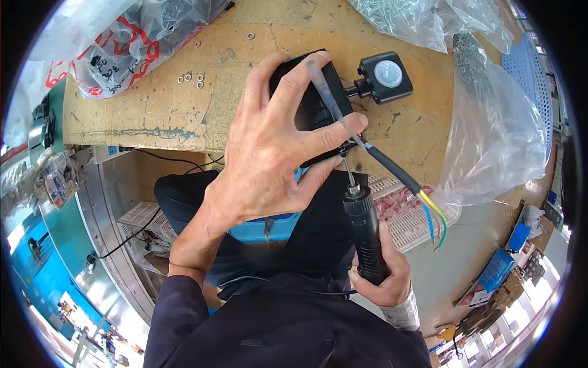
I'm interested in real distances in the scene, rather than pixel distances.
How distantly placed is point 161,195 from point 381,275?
0.56m

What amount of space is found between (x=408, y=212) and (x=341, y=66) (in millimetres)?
1167

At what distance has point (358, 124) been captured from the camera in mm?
150

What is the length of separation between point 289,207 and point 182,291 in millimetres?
205

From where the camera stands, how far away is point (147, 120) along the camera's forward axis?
0.18 m

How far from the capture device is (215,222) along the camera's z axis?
19.5 cm

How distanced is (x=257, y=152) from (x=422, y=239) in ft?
3.62

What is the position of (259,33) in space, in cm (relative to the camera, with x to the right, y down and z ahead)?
(-3.4, -16.2, 15.4)

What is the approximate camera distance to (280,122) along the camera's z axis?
137 mm

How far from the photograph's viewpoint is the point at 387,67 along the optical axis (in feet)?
0.38

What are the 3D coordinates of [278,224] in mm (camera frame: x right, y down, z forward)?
(-34, 122, 550)

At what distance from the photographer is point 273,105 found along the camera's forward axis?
132 millimetres

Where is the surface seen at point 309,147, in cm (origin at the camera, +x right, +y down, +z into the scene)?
(1.4, -2.7, 14.1)

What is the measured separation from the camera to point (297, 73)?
0.411 ft

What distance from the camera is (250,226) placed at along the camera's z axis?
22.41 inches

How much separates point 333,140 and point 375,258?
168mm

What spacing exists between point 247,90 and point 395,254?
246mm

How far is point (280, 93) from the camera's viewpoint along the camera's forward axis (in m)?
0.13
